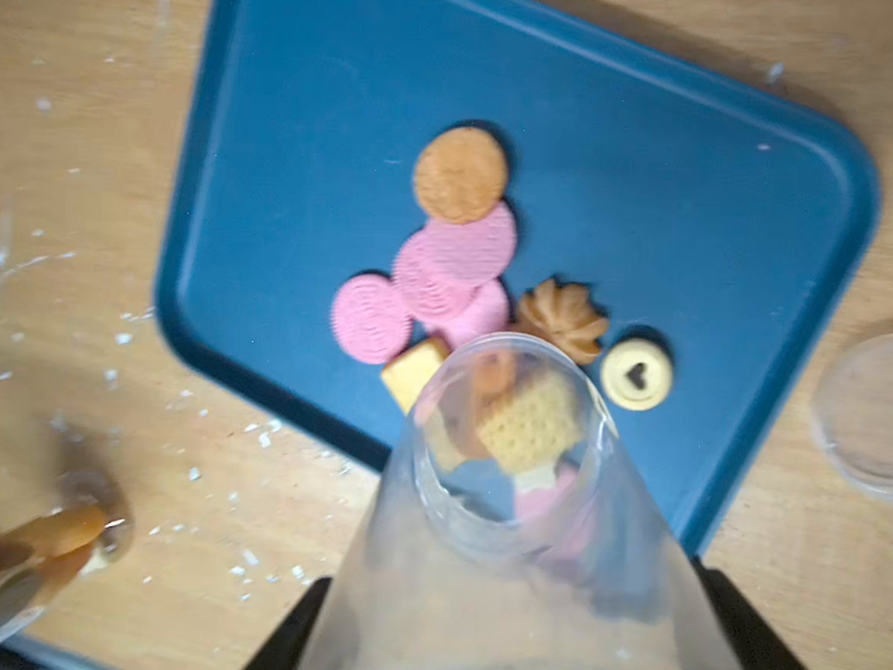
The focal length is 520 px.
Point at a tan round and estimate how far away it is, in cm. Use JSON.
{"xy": [459, 173], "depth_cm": 23.5}
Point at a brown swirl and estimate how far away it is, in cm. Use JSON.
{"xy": [563, 319], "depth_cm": 23.4}
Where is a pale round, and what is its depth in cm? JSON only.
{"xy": [637, 373], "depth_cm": 23.4}
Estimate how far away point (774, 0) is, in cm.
20.5
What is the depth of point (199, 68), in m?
0.26
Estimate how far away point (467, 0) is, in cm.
23.0
